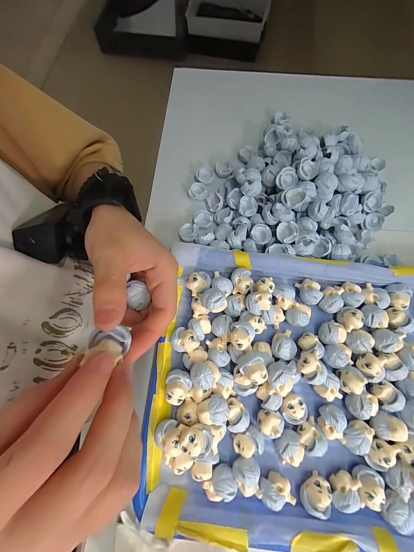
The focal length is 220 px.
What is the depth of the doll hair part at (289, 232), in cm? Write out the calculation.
Edges: (276, 232), (299, 232)
Physical span ≈ 2.6 cm
Apparent span = 299 − 276 = 23 px
Depth = focal length × physical span / apparent span = 220 × 2.6 / 23 = 24.9 cm
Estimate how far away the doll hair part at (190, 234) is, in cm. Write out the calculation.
Edges: (178, 232), (199, 232)
Physical span ≈ 2.6 cm
Apparent span = 199 − 178 = 21 px
Depth = focal length × physical span / apparent span = 220 × 2.6 / 21 = 27.2 cm
